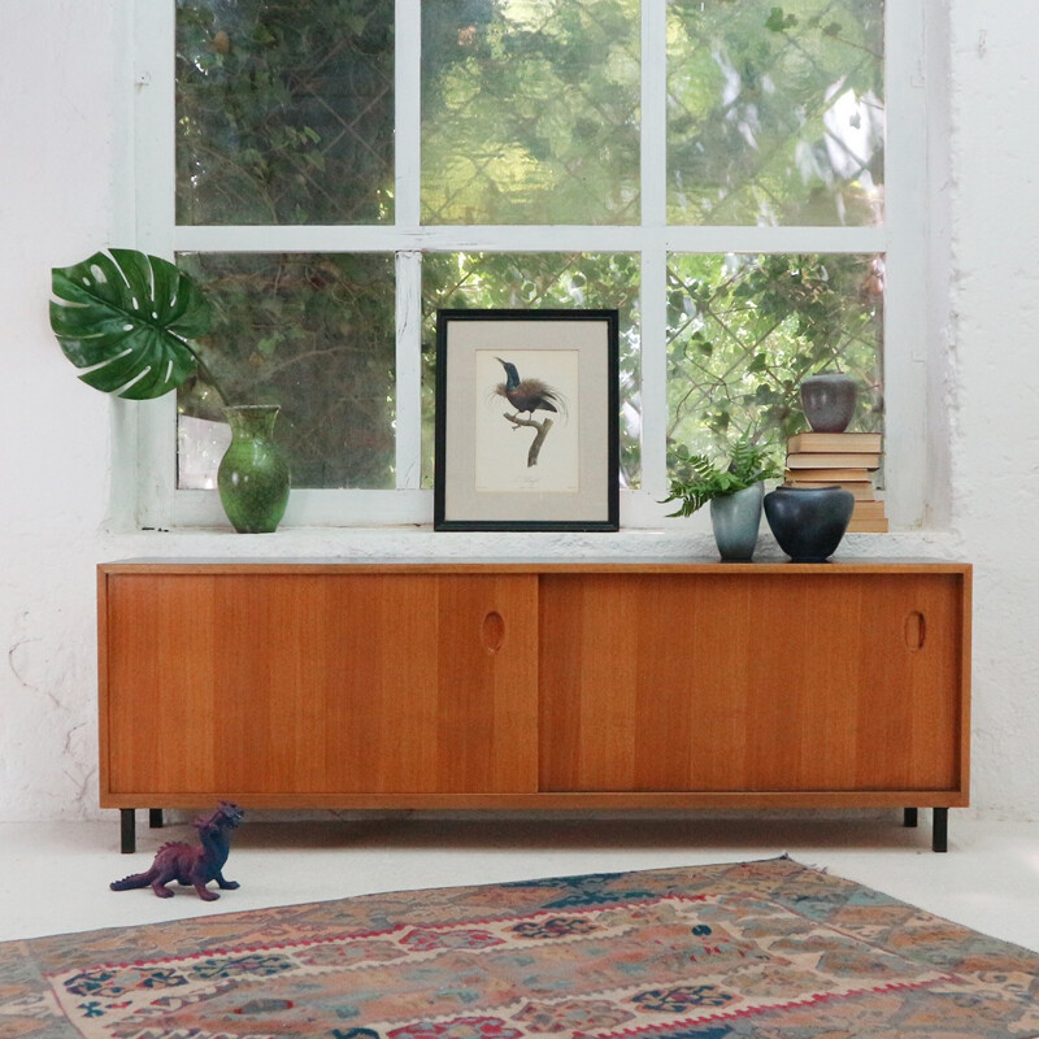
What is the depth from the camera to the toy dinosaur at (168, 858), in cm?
266.4
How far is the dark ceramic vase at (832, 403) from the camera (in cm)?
333.8
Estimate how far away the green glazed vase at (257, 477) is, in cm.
333.4
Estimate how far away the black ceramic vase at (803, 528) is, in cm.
307.8
